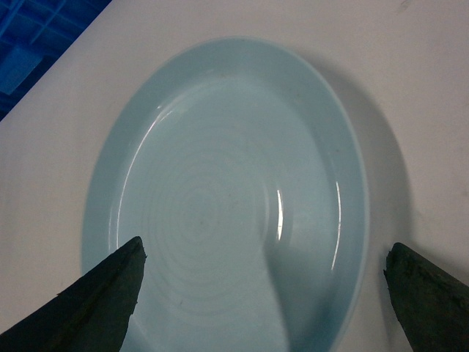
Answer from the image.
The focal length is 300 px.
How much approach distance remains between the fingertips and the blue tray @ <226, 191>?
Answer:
5.3 cm.
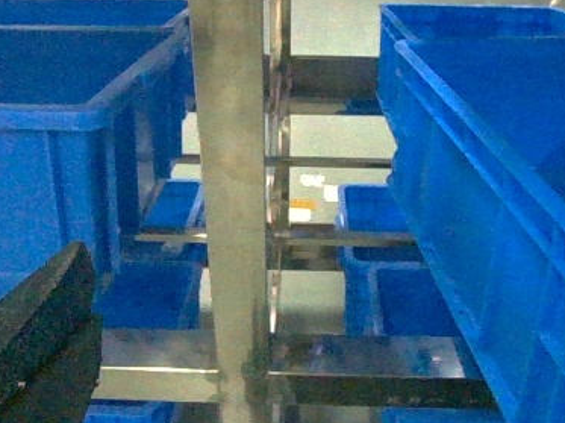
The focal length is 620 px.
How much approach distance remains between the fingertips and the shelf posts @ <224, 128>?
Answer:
21.6 cm.
